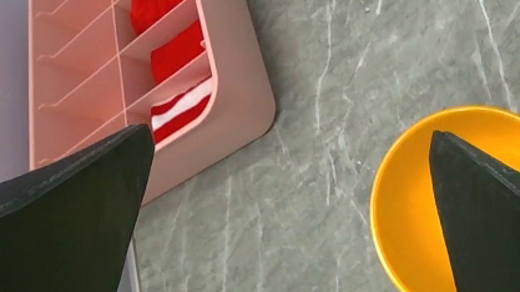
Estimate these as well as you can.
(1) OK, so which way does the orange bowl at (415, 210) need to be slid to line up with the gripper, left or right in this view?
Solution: left
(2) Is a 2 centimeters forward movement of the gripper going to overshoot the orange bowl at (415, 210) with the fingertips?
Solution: no
